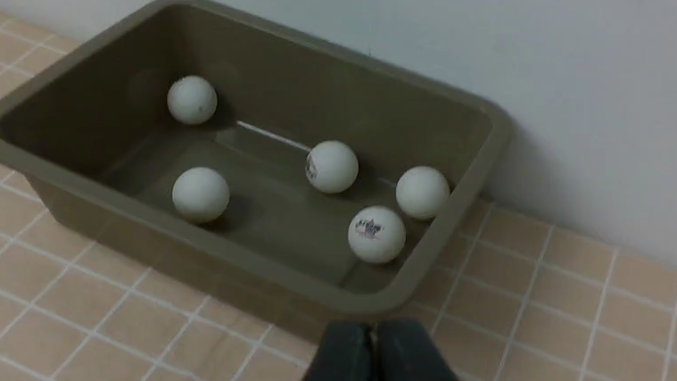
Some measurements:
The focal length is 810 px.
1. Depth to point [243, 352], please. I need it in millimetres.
512
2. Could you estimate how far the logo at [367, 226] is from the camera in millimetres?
550
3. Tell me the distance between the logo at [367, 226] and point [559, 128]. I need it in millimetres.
153
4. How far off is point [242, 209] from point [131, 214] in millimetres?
143
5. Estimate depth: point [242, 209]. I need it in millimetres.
603
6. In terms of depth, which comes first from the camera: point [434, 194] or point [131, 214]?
point [131, 214]
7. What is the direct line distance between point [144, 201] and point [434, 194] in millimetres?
214
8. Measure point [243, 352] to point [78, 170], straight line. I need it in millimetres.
199
